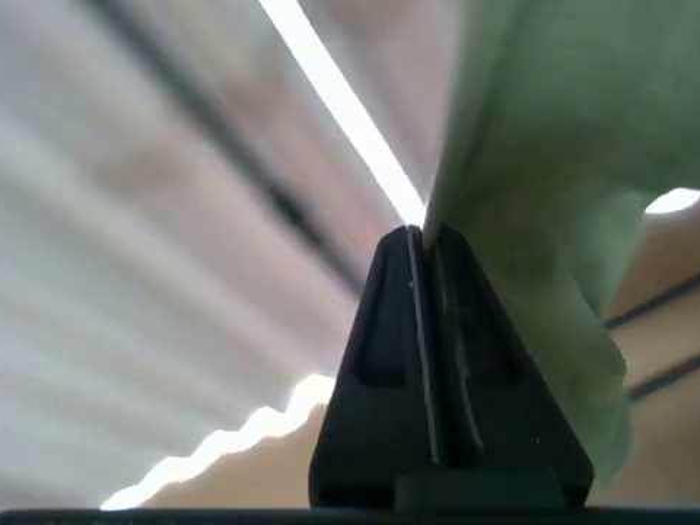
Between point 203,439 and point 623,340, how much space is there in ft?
3.520

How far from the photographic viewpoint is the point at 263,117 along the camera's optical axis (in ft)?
2.249

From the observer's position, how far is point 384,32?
25.30 inches

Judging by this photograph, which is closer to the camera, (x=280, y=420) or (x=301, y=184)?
(x=301, y=184)

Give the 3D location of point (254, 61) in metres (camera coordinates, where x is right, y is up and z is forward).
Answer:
(-0.124, 0.264, 0.630)

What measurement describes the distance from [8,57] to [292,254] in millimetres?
479

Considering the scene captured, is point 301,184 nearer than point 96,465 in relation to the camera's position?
Yes

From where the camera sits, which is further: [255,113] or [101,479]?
[101,479]

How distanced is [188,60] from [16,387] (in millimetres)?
747

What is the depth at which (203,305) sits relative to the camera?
36.18 inches

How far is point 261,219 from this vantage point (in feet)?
2.669

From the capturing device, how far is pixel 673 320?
0.989 m

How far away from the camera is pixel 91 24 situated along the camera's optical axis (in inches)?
22.43

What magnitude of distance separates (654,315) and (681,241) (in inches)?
8.09

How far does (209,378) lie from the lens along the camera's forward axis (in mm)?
1087

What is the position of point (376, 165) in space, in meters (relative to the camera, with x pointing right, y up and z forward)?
(0.046, 0.161, 0.781)

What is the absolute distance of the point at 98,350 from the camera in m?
0.935

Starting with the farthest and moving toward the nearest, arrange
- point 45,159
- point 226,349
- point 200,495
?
point 200,495
point 226,349
point 45,159

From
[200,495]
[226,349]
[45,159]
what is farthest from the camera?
[200,495]

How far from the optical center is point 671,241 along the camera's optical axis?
42.32 inches

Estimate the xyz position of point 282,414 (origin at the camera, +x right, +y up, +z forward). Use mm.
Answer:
(-178, -405, 1276)

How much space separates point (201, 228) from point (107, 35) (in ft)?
1.002

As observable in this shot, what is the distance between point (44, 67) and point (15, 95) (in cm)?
5.4
